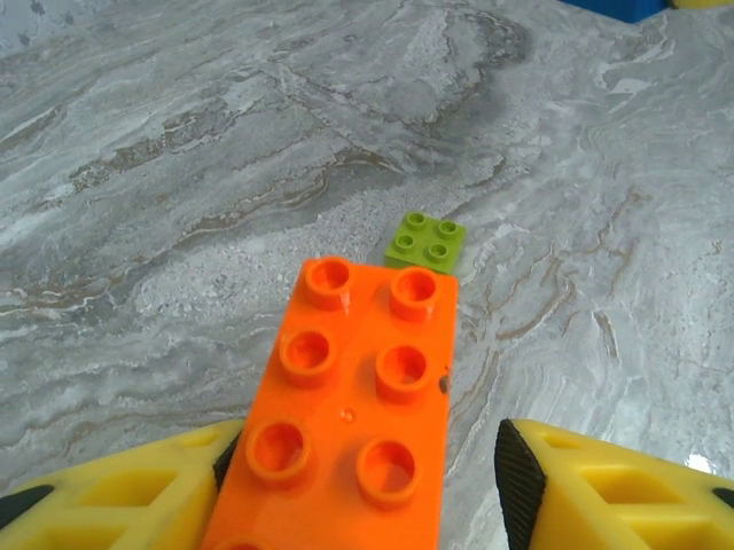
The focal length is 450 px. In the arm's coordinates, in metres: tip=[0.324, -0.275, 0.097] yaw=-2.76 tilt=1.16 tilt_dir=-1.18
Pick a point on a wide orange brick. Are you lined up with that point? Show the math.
Wide orange brick: pixel (356, 401)
Going straight down, the gripper lands at: (378, 444)
Offset right in the image ≈ -0.002 m
Offset up in the image ≈ -0.003 m
Image right, in the arm's axes = (cos(yaw), sin(yaw)) = (cos(-2.76), sin(-2.76)) = (-0.928, -0.372)
Image up, in the arm's axes = (-sin(yaw), cos(yaw)) = (0.372, -0.928)
Move = offset right × image right + offset up × image up = -0.002 × (-0.928, -0.372) + (-0.003) × (0.372, -0.928) = (0.001, 0.004) m
New position = tip + move = (0.324, -0.275) + (0.001, 0.004) = (0.325, -0.271) m
Length of the move = √(0.001² + 0.004²) = 0.004 m
Lined up (within 0.02 m)? 0.004 < 0.02, so yes
